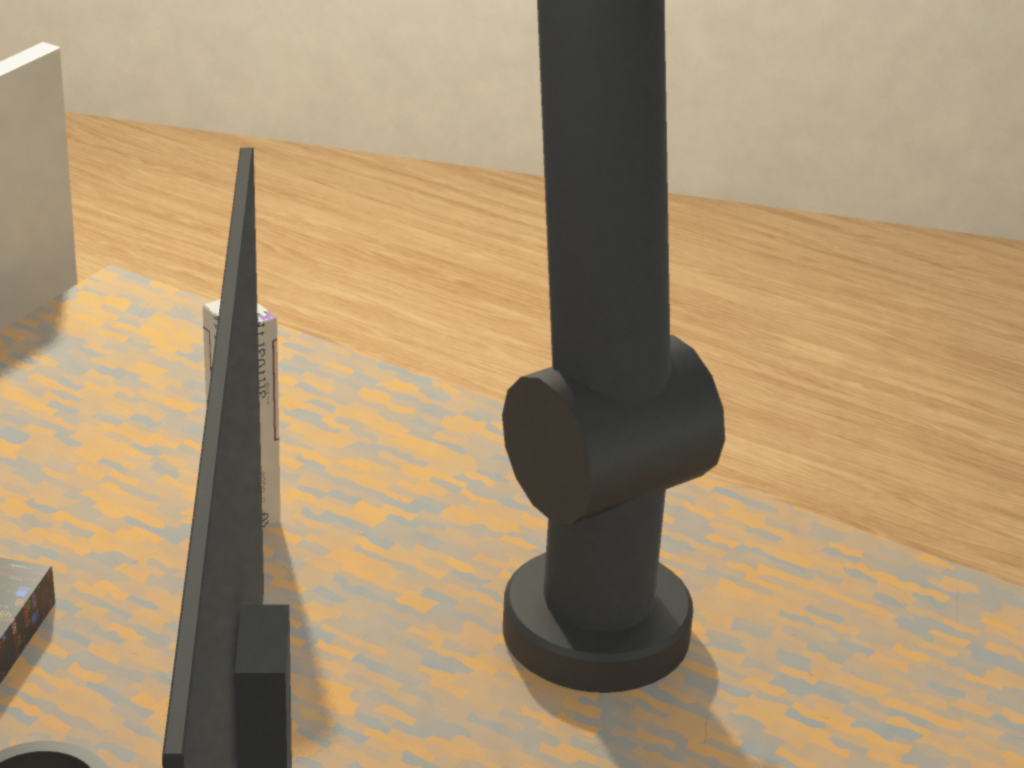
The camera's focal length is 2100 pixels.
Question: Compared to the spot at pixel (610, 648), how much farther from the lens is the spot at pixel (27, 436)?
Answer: 0.26 m

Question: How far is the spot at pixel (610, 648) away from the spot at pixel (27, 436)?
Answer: 0.55 m

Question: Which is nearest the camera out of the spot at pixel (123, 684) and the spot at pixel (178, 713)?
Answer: The spot at pixel (178, 713)

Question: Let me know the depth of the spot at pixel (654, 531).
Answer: 1.45 m

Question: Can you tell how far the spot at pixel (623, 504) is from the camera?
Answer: 1.41 m

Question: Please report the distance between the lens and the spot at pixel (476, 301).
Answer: 3.39 m

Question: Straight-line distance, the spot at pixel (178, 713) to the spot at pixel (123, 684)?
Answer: 0.69 m

